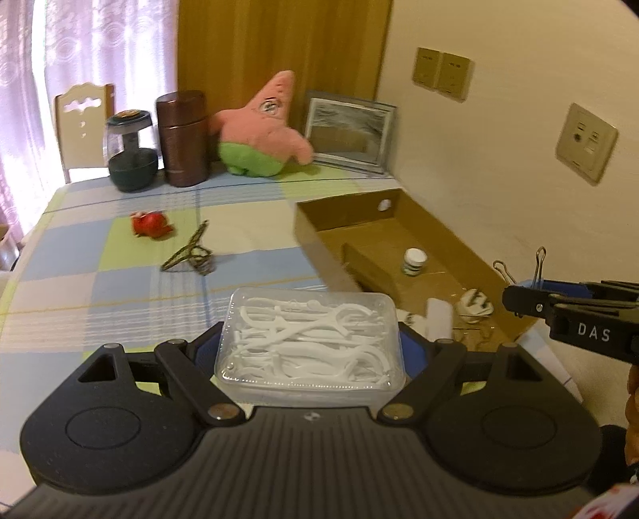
Find the depth of the pink star plush at 264,132. Give it in cm. Round it.
=> around 56 cm
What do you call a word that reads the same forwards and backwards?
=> A palindrome
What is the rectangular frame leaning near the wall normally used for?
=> It is used to display a photo or picture.
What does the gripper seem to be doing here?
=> Handling a clear plastic container
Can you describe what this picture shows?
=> A black gripper is at a clear plastic container of white items on a checked tablecloth, with an open cardboard box, a plush starfish, a picture frame and some jars around it.
